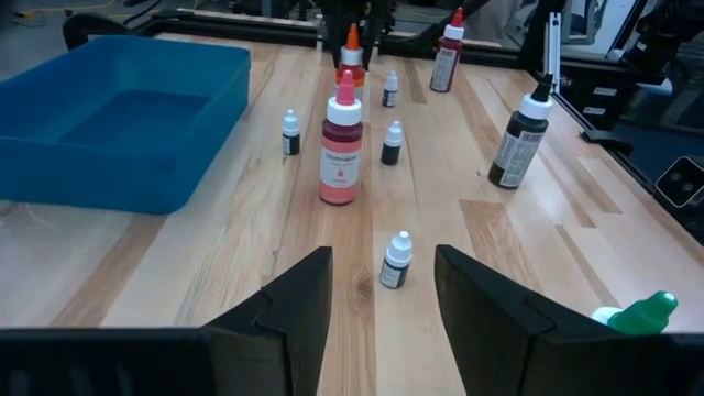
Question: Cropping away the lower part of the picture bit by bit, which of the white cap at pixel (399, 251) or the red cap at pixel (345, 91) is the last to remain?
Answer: the red cap

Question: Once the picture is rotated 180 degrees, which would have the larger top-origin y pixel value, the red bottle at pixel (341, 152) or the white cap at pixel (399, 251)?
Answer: the red bottle

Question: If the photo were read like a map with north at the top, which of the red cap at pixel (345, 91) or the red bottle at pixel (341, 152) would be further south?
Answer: the red bottle

